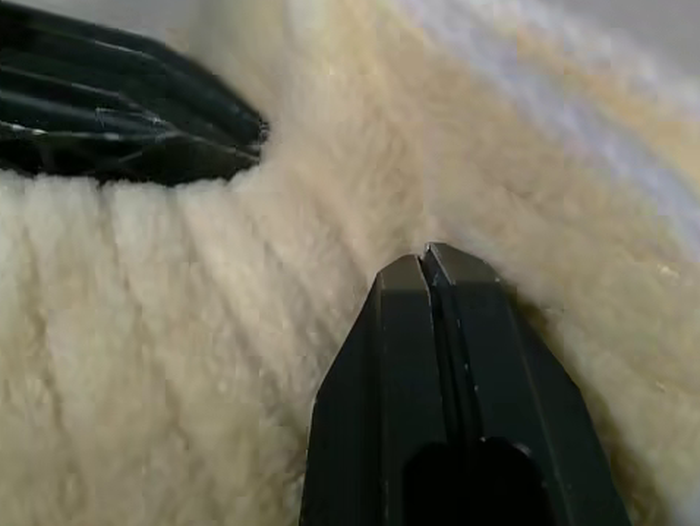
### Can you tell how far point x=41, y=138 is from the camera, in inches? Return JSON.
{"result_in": 4.0}

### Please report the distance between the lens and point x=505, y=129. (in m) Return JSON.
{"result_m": 0.081}

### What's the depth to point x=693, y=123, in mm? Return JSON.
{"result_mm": 79}

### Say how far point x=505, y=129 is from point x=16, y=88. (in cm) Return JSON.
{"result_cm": 8.8}

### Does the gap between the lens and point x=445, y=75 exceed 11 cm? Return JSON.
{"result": false}

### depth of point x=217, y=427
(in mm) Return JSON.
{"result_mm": 77}

